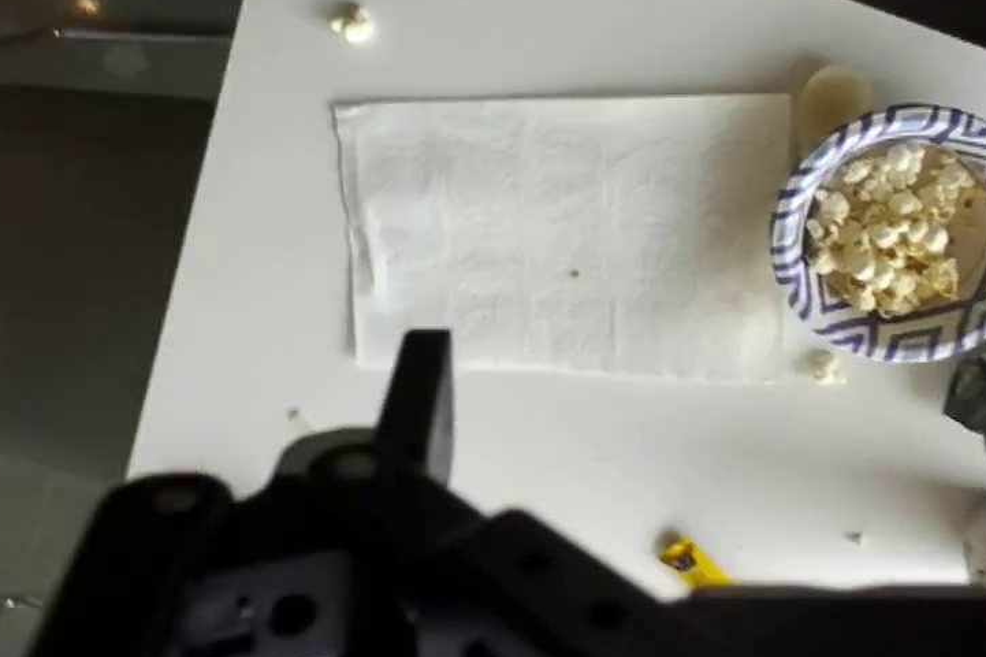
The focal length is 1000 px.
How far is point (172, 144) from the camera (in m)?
0.998
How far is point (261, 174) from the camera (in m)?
0.652
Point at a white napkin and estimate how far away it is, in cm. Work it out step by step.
Pixel: (557, 218)
Endpoints: (561, 99), (566, 370)
Size in pixels = √((566 - 561)² + (370 - 99)²) = 271 px
Actual size ≈ 17.6 cm
Distance = focal length × actual size / size in pixels = 1000 × 17.6 / 271 = 64.9 cm
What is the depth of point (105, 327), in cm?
106.6
